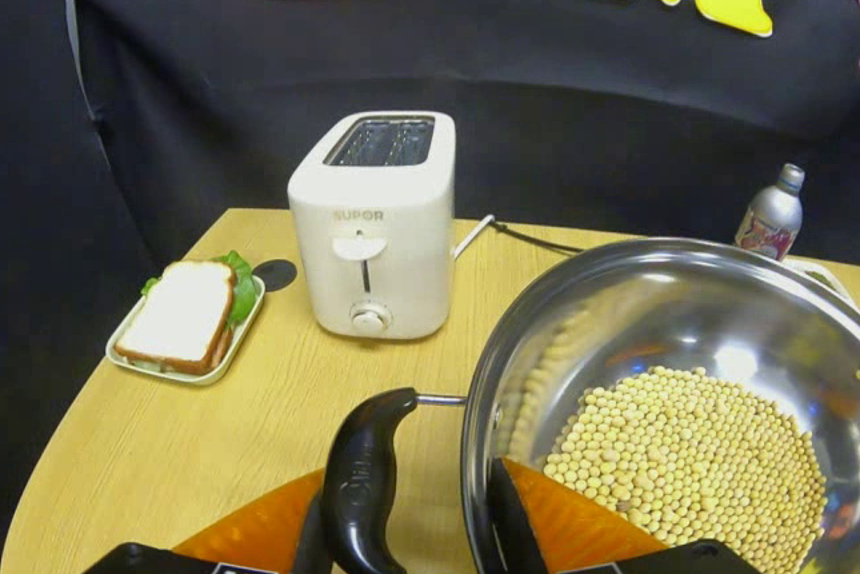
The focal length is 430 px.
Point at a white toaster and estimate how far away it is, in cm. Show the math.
Position in the image: (372, 222)
Opposite edges: (295, 226), (452, 226)
Size in pixels = 452 − 295 = 157 px
Actual size ≈ 11.1 cm
Depth = focal length × actual size / size in pixels = 430 × 11.1 / 157 = 30.4 cm
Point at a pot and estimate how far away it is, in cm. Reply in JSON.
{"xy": [695, 429], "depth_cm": 20.9}
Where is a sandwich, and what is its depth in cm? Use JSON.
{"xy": [184, 319], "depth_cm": 32.1}
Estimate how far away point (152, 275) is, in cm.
62.6
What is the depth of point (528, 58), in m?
0.475
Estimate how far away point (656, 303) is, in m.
0.234
